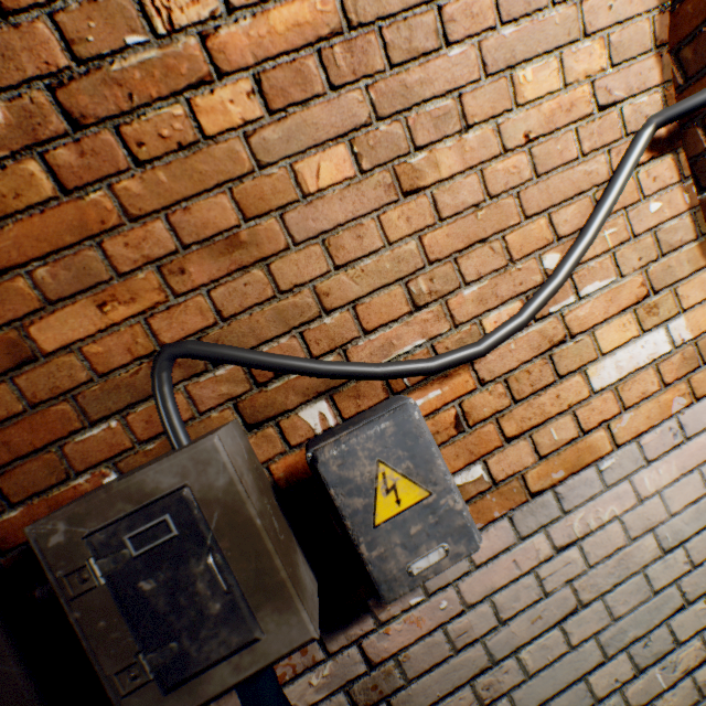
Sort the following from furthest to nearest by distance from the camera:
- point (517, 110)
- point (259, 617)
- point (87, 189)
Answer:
1. point (517, 110)
2. point (87, 189)
3. point (259, 617)

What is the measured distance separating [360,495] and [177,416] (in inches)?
18.1

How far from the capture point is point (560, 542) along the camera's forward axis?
1.05 metres

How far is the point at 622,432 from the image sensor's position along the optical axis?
1079 millimetres

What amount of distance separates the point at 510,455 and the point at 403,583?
0.47m

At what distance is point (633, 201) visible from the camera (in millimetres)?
1054

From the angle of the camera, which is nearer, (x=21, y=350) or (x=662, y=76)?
(x=21, y=350)

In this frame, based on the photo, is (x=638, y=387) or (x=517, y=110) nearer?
(x=517, y=110)

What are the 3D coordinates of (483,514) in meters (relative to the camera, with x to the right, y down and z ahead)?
(0.38, 0.47, 1.02)

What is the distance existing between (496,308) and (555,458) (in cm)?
48

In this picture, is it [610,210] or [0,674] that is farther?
[610,210]

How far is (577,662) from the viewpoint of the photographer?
3.45 feet

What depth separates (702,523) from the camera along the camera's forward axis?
3.66ft

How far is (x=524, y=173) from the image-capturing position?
38.5 inches

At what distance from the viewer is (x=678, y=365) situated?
1.10 meters

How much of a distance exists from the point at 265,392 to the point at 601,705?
137 cm

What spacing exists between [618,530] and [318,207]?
1284 millimetres

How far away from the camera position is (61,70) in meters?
0.68

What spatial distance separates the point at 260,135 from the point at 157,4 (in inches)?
10.8

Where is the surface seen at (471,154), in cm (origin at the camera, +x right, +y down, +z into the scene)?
(31, -53, 94)

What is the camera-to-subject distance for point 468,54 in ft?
2.88

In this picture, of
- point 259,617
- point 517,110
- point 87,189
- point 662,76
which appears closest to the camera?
point 259,617

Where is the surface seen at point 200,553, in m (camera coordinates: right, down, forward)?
(-0.29, 0.39, 0.68)
